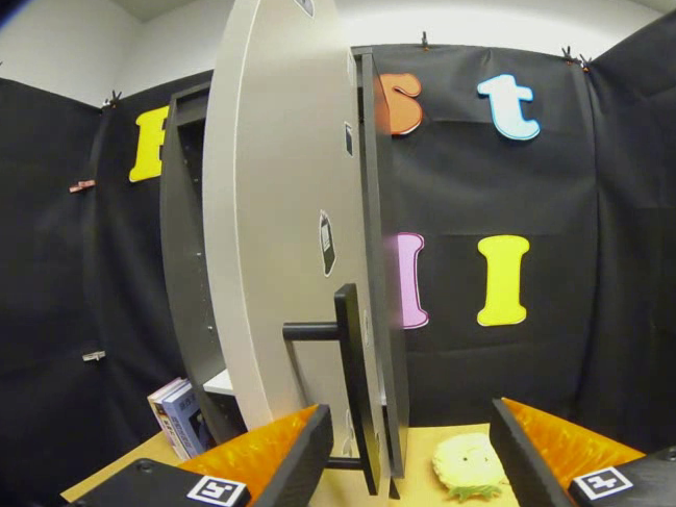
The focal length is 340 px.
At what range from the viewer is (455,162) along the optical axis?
2.805 ft

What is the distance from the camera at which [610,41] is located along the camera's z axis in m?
0.714

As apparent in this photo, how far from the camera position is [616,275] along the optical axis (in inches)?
28.68

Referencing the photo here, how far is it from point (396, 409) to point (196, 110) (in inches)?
25.74

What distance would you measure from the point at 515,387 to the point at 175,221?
1.043m

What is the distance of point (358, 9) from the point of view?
2.929 ft

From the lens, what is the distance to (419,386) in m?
0.925

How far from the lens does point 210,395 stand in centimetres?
58.2

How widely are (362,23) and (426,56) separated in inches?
11.03

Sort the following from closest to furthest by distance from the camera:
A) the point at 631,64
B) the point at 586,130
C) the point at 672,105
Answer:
1. the point at 672,105
2. the point at 631,64
3. the point at 586,130

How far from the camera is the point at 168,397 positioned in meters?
0.631

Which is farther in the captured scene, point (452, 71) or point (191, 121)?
point (452, 71)

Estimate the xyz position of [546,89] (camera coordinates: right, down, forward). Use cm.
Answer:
(60.4, -60.1, 79.1)

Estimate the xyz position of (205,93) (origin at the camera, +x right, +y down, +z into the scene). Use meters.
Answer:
(-0.247, -0.316, 0.506)

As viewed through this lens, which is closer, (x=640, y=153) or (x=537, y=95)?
(x=640, y=153)

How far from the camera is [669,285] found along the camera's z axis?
0.517 m

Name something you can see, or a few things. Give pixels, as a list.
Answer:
- pale grey cabinet door [270,220]

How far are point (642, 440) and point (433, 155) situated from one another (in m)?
1.111
